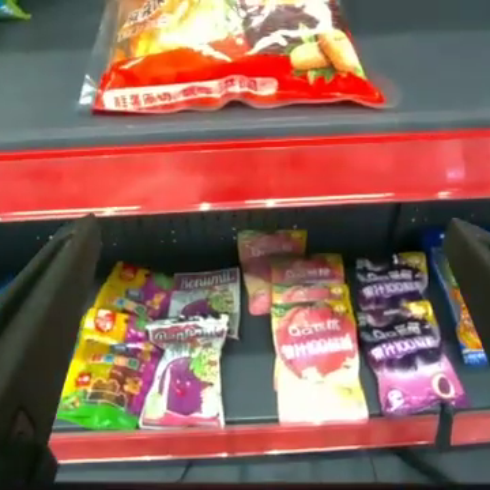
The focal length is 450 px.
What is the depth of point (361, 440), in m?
0.571
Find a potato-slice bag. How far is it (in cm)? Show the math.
Location: (229, 56)
Edge pixels: (109, 57), (358, 57)
Size in pixels = 358 - 109 = 249 px
Physical size: about 15.3 cm
Depth = focal length * physical size / size in pixels = 450 * 15.3 / 249 = 27.7 cm
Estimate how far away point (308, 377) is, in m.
0.577
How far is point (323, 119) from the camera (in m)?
0.260
